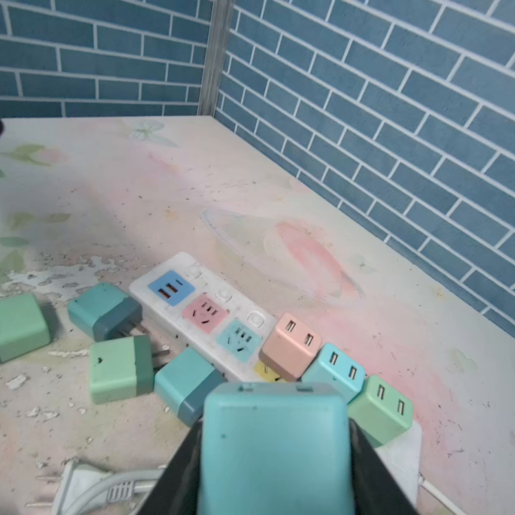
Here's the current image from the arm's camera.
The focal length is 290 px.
A tight bounding box around the light blue plug at column 333, row 369 must grow to also include the white power strip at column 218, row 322. Which side edge has to be pushed outward, the left or right one?
Answer: Left.
Suppose this photo were printed on window glass so it reads correctly from indoors. Seen from outdoors, is the light blue plug at column 333, row 369 to the right or left of the teal plug at column 104, row 312?
Answer: Left.
False or true: from the camera, it is false that the white power strip is left of the teal plug at column 104, row 312?
Answer: True.
